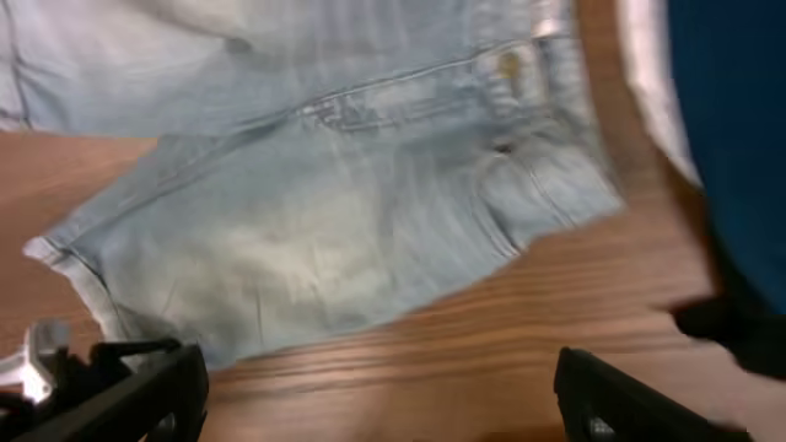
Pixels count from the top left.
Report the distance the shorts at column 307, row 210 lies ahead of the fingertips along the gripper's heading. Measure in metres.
About 0.263 metres, forward only.

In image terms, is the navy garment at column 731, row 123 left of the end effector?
No.

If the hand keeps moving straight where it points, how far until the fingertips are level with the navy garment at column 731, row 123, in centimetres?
21.0 centimetres ahead.

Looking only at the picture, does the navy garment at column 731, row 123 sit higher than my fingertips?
Yes.

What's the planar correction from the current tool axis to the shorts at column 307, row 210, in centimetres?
The sideways and vertical offset from the gripper's axis to the shorts at column 307, row 210 is 7.7 centimetres to the left and 7.3 centimetres down.

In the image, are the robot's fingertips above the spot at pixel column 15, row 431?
Yes.

